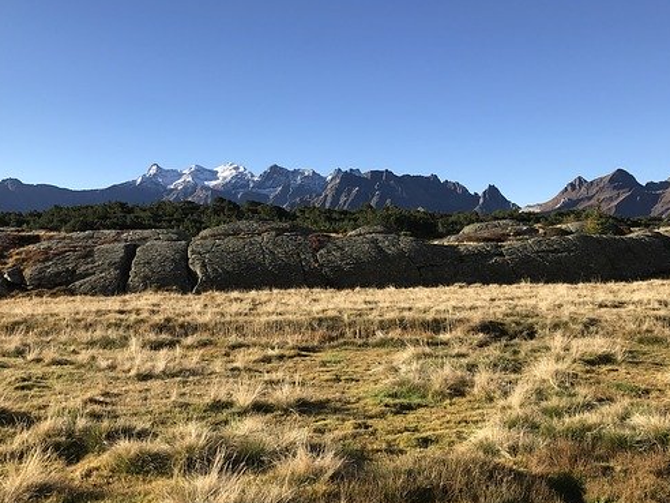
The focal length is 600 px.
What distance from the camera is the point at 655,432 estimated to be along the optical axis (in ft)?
27.4

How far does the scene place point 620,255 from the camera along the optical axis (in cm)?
4369

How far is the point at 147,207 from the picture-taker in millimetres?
67814

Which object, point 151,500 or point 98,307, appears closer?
point 151,500

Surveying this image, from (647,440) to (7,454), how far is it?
886 cm

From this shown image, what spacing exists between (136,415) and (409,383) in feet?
17.9

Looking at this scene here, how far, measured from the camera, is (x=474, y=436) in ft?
28.8

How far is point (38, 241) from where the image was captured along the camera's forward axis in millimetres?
44001

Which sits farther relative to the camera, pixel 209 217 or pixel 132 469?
pixel 209 217

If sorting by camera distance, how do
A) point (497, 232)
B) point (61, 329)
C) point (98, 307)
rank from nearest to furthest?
point (61, 329) → point (98, 307) → point (497, 232)

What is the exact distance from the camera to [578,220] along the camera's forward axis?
2840 inches

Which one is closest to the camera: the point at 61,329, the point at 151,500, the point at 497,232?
the point at 151,500

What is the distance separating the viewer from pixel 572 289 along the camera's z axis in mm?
31738

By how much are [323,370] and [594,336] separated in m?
9.13

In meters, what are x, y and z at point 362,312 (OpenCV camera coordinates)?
(1.07, 2.34, 22.58)

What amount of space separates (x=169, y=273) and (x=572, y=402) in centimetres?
3007

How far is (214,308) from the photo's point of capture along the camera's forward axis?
81.9ft

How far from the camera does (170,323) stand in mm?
21876

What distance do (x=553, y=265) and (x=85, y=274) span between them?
31.1m

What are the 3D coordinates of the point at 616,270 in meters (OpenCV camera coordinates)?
(20.38, 1.39, 42.24)

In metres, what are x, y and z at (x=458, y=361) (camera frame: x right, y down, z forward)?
(3.15, 2.83, 15.03)

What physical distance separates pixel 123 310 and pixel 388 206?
46020mm

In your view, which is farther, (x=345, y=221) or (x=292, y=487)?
(x=345, y=221)
